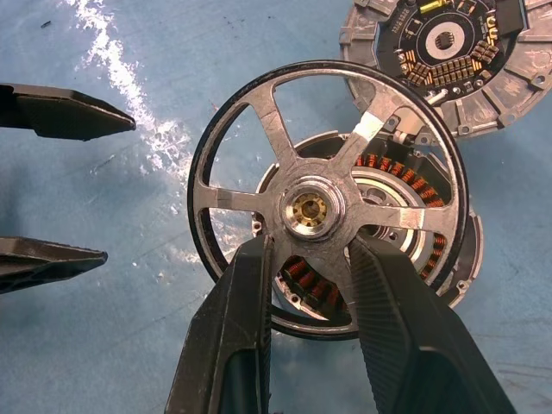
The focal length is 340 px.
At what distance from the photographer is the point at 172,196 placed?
0.194 m

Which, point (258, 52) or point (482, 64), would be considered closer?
point (482, 64)

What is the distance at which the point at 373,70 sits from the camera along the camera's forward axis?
0.095 metres

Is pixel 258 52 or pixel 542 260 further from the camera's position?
pixel 258 52

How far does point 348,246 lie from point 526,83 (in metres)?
0.115

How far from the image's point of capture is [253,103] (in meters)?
0.102

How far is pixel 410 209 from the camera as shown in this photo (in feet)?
0.311

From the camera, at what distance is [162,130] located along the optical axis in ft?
0.712

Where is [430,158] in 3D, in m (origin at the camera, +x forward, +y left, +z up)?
(0.156, -0.073, 0.024)

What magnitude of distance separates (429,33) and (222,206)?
12.8cm

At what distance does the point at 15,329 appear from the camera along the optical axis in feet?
0.544

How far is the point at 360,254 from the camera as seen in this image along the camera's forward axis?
0.286ft

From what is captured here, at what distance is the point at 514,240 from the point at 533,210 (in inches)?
0.86

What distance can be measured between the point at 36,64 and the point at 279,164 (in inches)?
10.21

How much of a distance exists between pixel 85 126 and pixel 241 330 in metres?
0.160

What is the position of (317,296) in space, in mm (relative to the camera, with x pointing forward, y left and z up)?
(121, -17, -31)

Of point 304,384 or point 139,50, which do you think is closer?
point 304,384

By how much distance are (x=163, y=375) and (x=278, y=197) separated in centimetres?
10.6

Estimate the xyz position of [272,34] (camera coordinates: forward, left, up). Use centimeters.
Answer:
(25.4, -0.1, 13.2)

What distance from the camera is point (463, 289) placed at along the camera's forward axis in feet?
0.428

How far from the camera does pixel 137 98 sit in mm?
232

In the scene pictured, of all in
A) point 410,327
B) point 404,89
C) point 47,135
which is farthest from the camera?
point 47,135

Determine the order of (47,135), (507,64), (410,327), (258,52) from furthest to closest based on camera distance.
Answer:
(258,52) → (47,135) → (507,64) → (410,327)
